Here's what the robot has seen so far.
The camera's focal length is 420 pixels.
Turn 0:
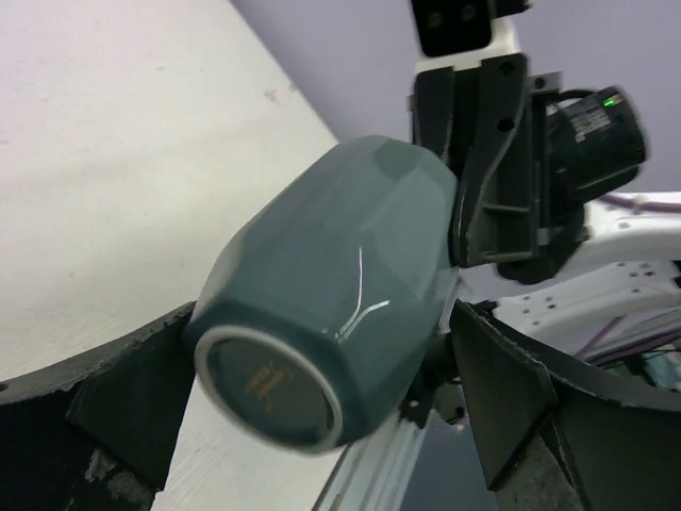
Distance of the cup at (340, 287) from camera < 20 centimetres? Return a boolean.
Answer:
True
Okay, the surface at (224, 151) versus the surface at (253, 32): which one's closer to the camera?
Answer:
surface at (224, 151)
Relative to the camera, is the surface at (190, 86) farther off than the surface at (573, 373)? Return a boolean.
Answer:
True
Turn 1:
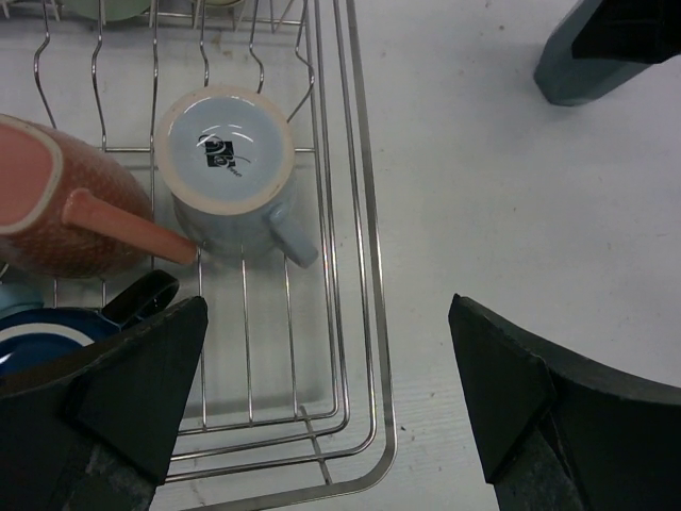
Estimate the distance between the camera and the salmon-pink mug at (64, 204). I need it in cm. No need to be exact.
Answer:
18
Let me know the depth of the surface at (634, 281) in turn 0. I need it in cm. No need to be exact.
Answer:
45
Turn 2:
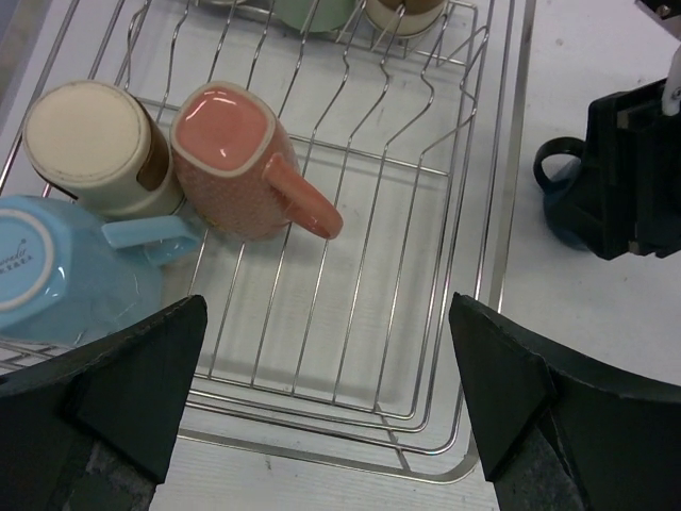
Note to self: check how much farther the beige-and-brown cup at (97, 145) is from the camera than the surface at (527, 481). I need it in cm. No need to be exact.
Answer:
14
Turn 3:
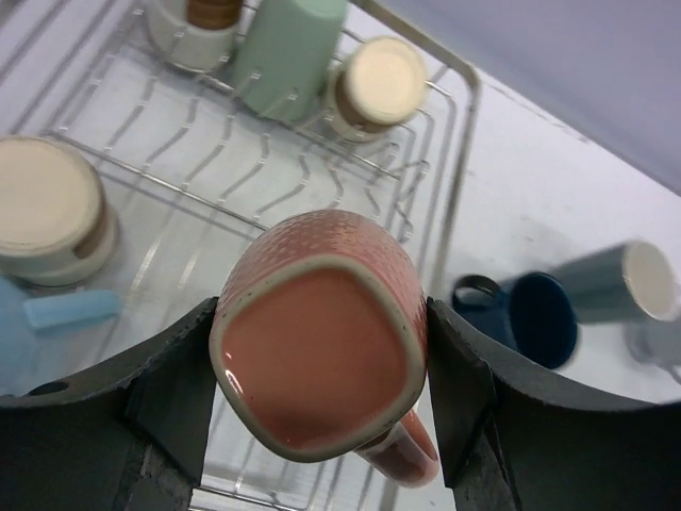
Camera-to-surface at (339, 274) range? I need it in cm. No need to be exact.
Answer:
10
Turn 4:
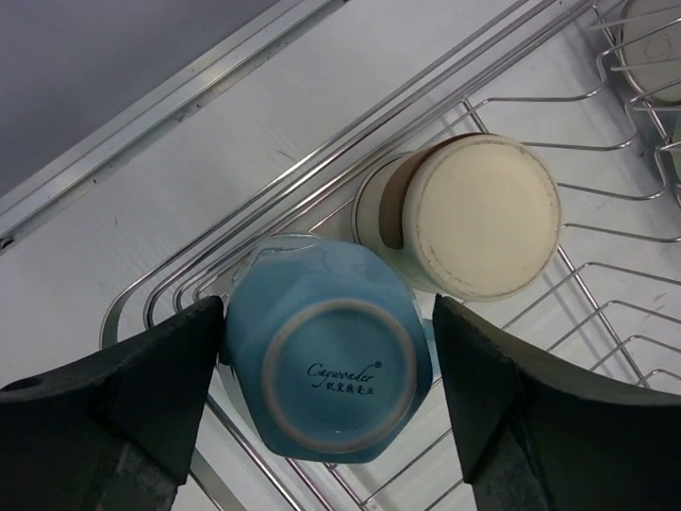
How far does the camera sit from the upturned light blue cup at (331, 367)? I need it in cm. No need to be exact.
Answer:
12
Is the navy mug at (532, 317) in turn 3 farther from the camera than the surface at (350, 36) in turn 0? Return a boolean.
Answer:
False
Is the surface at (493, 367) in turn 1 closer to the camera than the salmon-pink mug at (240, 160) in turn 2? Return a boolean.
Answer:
True
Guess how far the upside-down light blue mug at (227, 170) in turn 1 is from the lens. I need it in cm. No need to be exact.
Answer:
20
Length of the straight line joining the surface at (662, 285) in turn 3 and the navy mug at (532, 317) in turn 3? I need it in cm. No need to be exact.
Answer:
13
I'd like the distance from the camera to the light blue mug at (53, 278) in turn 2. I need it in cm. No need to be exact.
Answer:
18
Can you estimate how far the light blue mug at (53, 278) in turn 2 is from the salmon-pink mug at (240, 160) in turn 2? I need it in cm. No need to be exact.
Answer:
10
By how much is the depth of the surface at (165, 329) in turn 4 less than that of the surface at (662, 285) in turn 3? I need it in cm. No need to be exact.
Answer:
30
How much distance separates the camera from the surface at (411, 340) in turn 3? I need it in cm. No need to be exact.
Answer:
10
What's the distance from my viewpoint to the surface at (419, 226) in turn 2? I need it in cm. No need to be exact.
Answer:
35
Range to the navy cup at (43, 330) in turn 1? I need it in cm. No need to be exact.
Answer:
18
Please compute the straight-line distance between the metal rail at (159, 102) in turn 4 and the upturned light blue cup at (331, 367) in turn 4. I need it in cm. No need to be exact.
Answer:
21
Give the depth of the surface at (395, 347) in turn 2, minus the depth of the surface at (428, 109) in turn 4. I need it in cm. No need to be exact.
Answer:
6
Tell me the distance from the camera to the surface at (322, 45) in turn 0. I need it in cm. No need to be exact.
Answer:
79
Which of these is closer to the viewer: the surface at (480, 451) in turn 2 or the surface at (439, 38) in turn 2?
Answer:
surface at (480, 451) in turn 2
